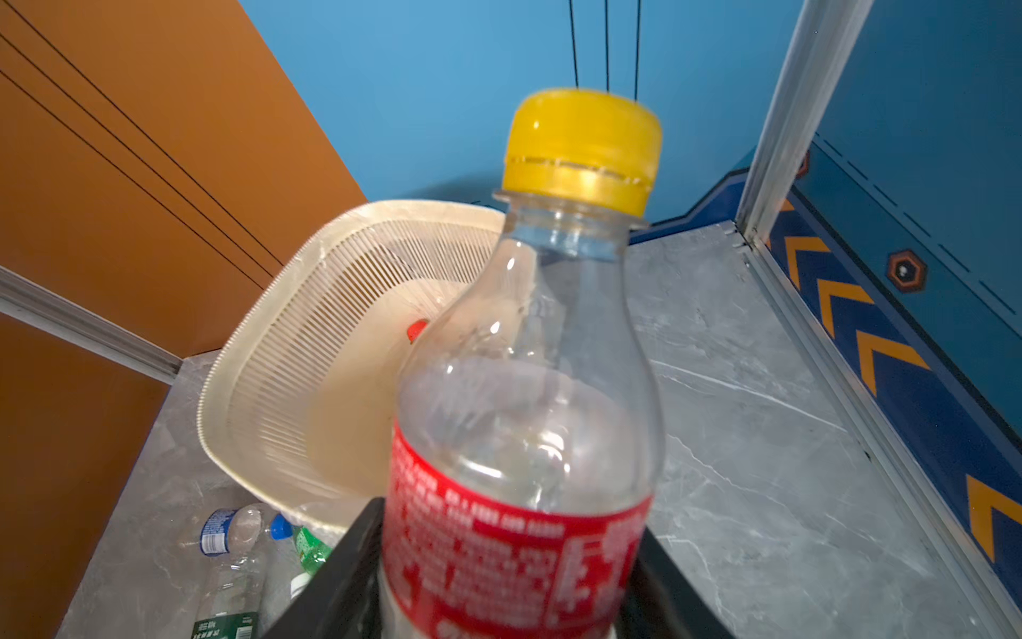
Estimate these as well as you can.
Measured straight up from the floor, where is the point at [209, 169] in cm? Approx. 31.8 cm.
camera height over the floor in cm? Approx. 49.6 cm.
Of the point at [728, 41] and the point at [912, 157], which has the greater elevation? The point at [728, 41].
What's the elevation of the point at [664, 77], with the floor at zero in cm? Approx. 24.5 cm.
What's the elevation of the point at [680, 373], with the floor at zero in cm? Approx. 0.0 cm.
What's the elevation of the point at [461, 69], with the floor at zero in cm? Approx. 32.6 cm.
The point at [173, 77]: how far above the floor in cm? Approx. 41.4 cm.
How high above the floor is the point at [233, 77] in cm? Approx. 39.5 cm.
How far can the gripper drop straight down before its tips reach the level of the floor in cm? Approx. 39.4 cm.
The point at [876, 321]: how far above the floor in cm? Approx. 3.1 cm.
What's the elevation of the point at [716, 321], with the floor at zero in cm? Approx. 0.0 cm.
